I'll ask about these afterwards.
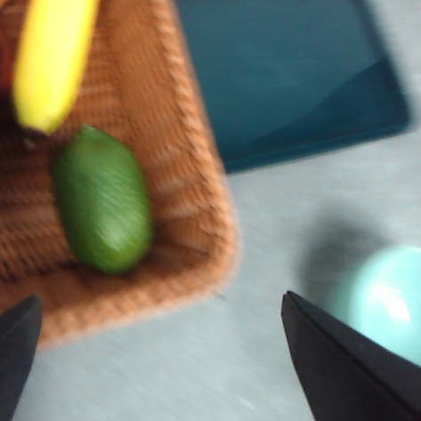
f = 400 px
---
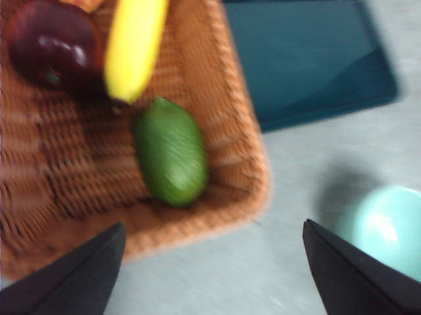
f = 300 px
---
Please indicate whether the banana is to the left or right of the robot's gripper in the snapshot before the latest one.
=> Left.
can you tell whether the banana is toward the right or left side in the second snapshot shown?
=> Left.
